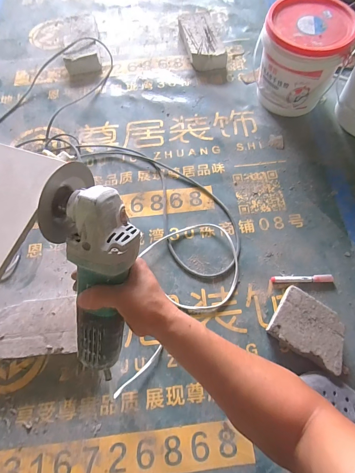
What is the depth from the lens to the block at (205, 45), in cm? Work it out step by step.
Edge pixels: (191, 12), (213, 70)
Actual span parallel to the image plane ≈ 19.9 cm
Span in the image = √((213 − 191)² + (70 − 12)²) = 62 px
Focal length ≈ 270 px
Depth = focal length × actual span ÷ span in the image = 270 × 19.9 ÷ 62 = 86.7 cm
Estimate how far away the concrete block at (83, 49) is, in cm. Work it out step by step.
Edge pixels: (77, 15), (84, 75)
Actual span parallel to the image plane ≈ 19.4 cm
Span in the image = √((84 − 77)² + (75 − 15)²) = 60 px
Depth = focal length × actual span ÷ span in the image = 270 × 19.4 ÷ 60 = 87.3 cm
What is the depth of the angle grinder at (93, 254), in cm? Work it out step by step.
Edge pixels: (50, 175), (110, 376)
Actual span parallel to the image plane ≈ 25.9 cm
Span in the image = √((110 − 50)² + (376 − 175)²) = 210 px
Depth = focal length × actual span ÷ span in the image = 270 × 25.9 ÷ 210 = 33.3 cm
